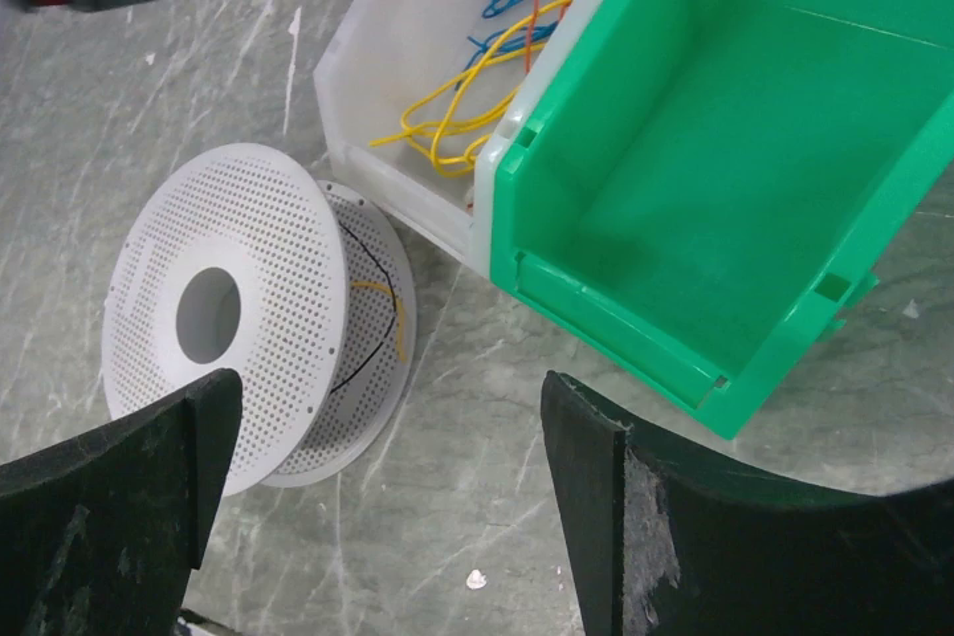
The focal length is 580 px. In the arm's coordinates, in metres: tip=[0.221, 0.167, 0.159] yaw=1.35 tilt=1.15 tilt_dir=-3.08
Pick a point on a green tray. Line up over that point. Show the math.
Green tray: pixel (734, 146)
Spot straight below the gripper: (566, 408)
Error right in the image ≈ 0.081 m
Error up in the image ≈ 0.113 m
Image right, in the arm's axes = (cos(yaw), sin(yaw)) = (cos(1.35), sin(1.35)) = (0.219, 0.976)
Image up, in the arm's axes = (-sin(yaw), cos(yaw)) = (-0.976, 0.219)
Move = error right · image right + error up · image up = 0.081 · (0.219, 0.976) + 0.113 · (-0.976, 0.219) = (-0.093, 0.104) m
Goal = tip + move = (0.221, 0.167) + (-0.093, 0.104) = (0.128, 0.271) m
Distance to move = √((-0.093)² + 0.104²) = 0.140 m
Lined up before moving (within 0.02 m)? 0.140 ≥ 0.02, so no
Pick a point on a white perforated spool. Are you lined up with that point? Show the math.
White perforated spool: pixel (239, 219)
Spot straight below the gripper: (566, 408)
Error right in the image ≈ -0.158 m
Error up in the image ≈ 0.104 m
Image right, in the arm's axes = (cos(yaw), sin(yaw)) = (cos(1.35), sin(1.35)) = (0.219, 0.976)
Image up, in the arm's axes = (-sin(yaw), cos(yaw)) = (-0.976, 0.219)
Move = error right · image right + error up · image up = -0.158 · (0.219, 0.976) + 0.104 · (-0.976, 0.219) = (-0.136, -0.131) m
Goal = tip + move = (0.221, 0.167) + (-0.136, -0.131) = (0.085, 0.036) m
Distance to move = √((-0.136)² + (-0.131)²) = 0.189 m
Lined up (within 0.02 m)? 0.189 ≥ 0.02, so no
